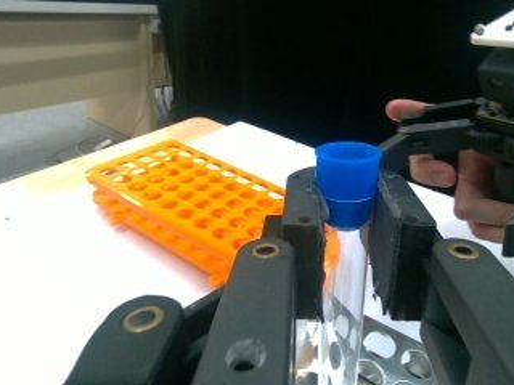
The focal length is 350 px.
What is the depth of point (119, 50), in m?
1.580
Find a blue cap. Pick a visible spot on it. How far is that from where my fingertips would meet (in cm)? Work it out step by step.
Where the fingertips would meet: pixel (336, 215), depth ≈ 11.4 cm
Blue cap: pixel (355, 177), depth ≈ 9.5 cm
Ahead = object depth − fingertip depth = 9.5 − 11.4 = -1.9 cm
Right of the fingertips ≈ 0.4 cm
Down from the fingertips ≈ -1.2 cm
Total distance = √(ahead² + right² + down²) = √((-1.9)² + 0.4² + (-1.2)²) = 2.3 cm
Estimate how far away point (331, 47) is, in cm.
113.7
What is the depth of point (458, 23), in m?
0.901
